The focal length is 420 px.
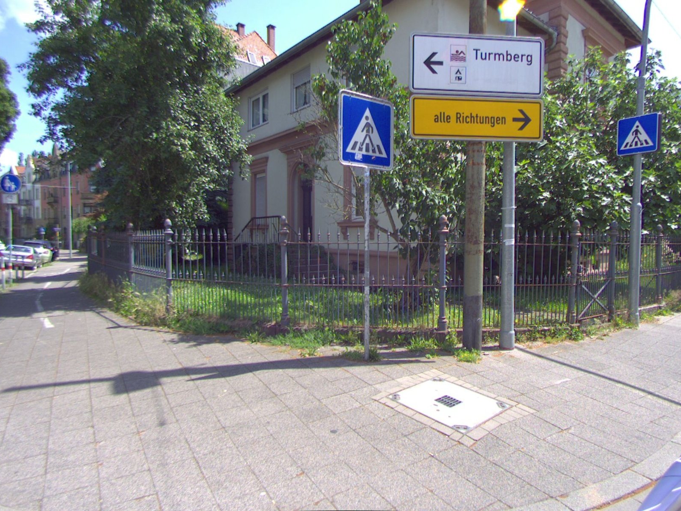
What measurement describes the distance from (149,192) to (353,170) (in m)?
5.89

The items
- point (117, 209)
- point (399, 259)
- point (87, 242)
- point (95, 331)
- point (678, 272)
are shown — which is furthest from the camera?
point (87, 242)

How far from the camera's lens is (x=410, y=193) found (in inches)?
256

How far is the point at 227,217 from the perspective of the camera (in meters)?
19.1

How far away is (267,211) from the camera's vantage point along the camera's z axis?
1631 centimetres

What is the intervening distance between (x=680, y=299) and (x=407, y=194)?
21.5 feet

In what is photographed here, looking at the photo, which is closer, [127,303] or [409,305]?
[409,305]

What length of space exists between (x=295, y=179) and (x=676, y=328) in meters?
11.6

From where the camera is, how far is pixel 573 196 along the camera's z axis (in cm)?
883

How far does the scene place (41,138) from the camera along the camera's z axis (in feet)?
32.2

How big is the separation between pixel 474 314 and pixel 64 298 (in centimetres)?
929

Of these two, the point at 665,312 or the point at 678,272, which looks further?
the point at 678,272

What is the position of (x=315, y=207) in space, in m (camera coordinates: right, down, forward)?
(-0.81, -1.52, 13.79)

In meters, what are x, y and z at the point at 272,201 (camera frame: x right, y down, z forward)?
(-2.55, -1.95, 16.01)

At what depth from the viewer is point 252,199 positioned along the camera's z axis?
17.3 metres

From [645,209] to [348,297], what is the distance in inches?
261

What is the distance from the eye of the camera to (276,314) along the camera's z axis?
21.1 ft

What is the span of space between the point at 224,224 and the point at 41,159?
30.4 ft

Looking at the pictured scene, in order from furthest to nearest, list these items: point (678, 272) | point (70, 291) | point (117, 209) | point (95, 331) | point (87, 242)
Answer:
point (87, 242) → point (70, 291) → point (117, 209) → point (678, 272) → point (95, 331)

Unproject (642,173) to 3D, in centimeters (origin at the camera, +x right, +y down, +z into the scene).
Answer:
(671, -174, 919)

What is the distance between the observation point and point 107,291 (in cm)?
919

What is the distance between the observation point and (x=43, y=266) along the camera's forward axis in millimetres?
24215

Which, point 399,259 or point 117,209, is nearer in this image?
point 399,259
